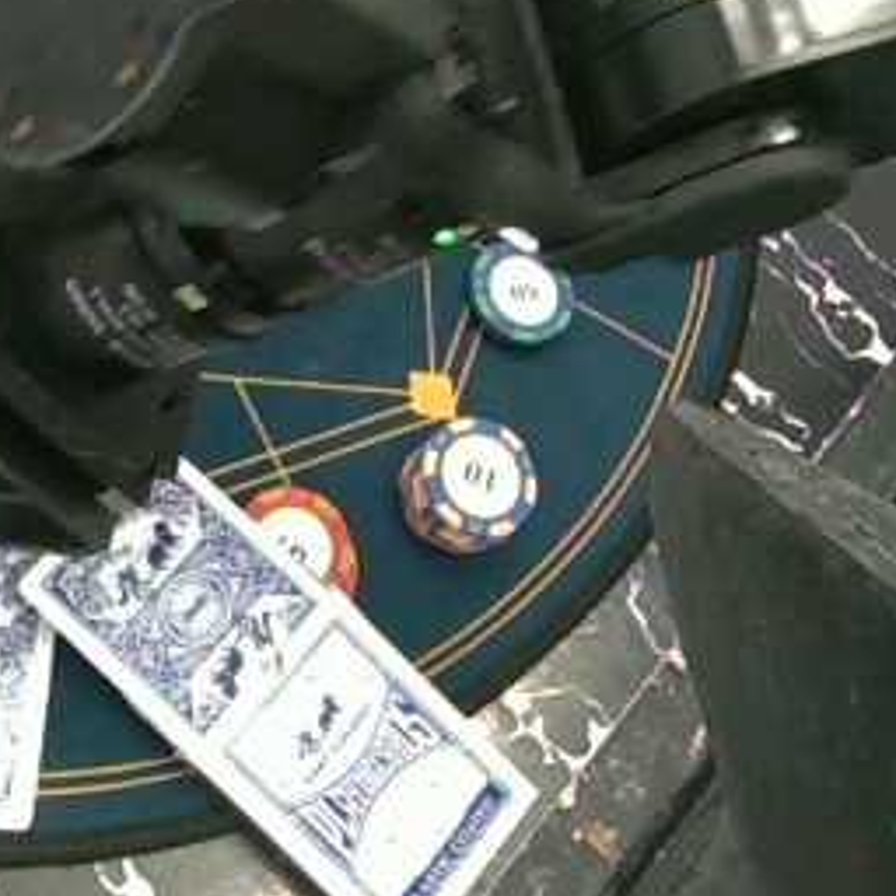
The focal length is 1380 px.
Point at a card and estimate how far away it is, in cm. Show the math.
Pixel: (257, 666)
Edge pixels: (211, 779), (365, 621)
Span in pixels = sqrt((365 - 211)^2 + (779 - 621)^2) = 221 px
True span ≈ 6.4 cm
Distance from the camera = focal length * true span / span in pixels = 1380 * 6.4 / 221 = 40.0 cm
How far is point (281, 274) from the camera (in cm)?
27.9
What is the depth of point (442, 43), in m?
0.226
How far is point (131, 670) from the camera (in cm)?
40.2
